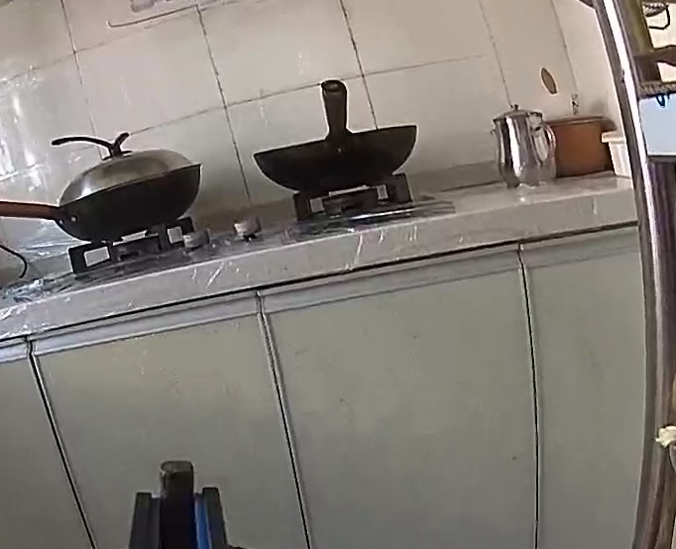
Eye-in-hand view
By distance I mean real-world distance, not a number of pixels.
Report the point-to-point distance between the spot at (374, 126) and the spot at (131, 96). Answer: 1.9 ft
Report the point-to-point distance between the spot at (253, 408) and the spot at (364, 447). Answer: 0.6 ft
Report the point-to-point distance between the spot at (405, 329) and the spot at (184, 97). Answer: 2.7 ft
